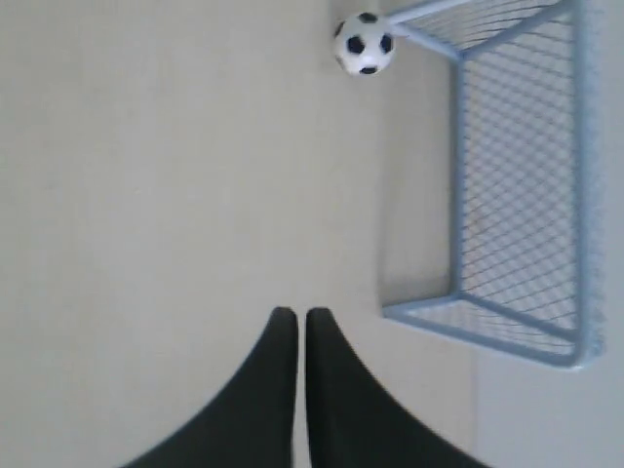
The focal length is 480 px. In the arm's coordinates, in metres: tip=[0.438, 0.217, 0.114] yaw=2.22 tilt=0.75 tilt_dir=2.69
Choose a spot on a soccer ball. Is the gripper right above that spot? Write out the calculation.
Soccer ball: pixel (363, 38)
Spot straight below the gripper: (124, 273)
Error right in the image ≈ 0.138 m
Error up in the image ≈ 0.131 m
Image right, in the arm's axes = (cos(yaw), sin(yaw)) = (cos(2.22), sin(2.22)) = (-0.605, 0.797)
Image up, in the arm's axes = (-sin(yaw), cos(yaw)) = (-0.797, -0.605)
Move = error right × image right + error up × image up = 0.138 × (-0.605, 0.797) + 0.131 × (-0.797, -0.605) = (-0.188, 0.031) m
Goal = tip + move = (0.438, 0.217) + (-0.188, 0.031) = (0.250, 0.248) m
Distance to move = √((-0.188)² + 0.031²) = 0.191 m
Lined up (within 0.02 m)? 0.191 ≥ 0.02, so no
